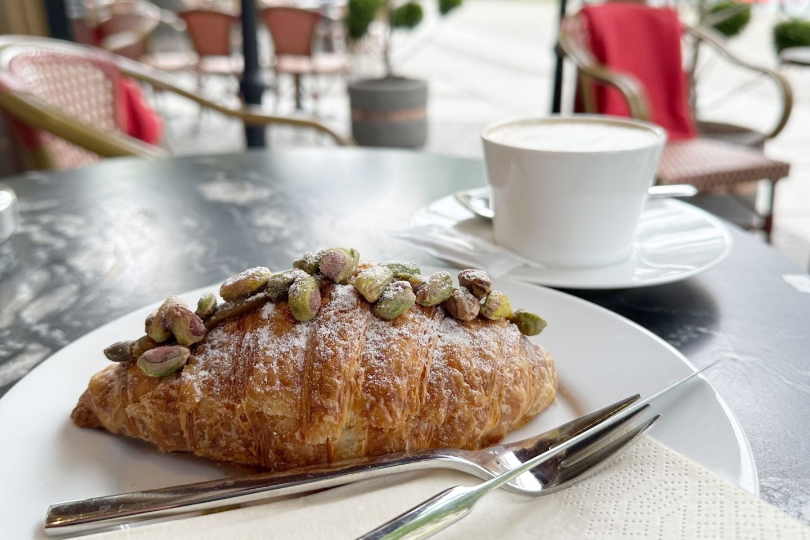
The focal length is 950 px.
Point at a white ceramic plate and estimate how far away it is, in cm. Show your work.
Pixel: (649, 261)
Edge pixels: (410, 224), (729, 251)
Apparent span = sqrt((729 - 410)^2 + (251 - 224)^2) = 320 px
Actual span: about 16.5 cm
Depth = focal length * actual span / apparent span = 950 * 16.5 / 320 = 49.0 cm
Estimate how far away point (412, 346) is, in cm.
34.9
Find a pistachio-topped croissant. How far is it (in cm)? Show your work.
Pixel: (328, 367)
Edge pixels: (88, 386), (545, 354)
Apparent span = sqrt((545 - 88)^2 + (386 - 354)^2) = 458 px
Actual span: about 16.8 cm
Depth = focal length * actual span / apparent span = 950 * 16.8 / 458 = 34.8 cm
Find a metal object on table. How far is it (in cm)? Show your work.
Pixel: (484, 208)
Edge pixels: (459, 201), (695, 189)
Apparent span = sqrt((695 - 459)^2 + (201 - 189)^2) = 236 px
Actual span: about 13.2 cm
Depth = focal length * actual span / apparent span = 950 * 13.2 / 236 = 53.1 cm
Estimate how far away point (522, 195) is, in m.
0.477
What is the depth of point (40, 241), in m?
0.538
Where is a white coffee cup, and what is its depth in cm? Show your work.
Pixel: (570, 184)
Edge pixels: (491, 201), (655, 169)
Apparent span = sqrt((655 - 491)^2 + (201 - 169)^2) = 167 px
Actual span: about 8.3 cm
Depth = focal length * actual span / apparent span = 950 * 8.3 / 167 = 47.2 cm
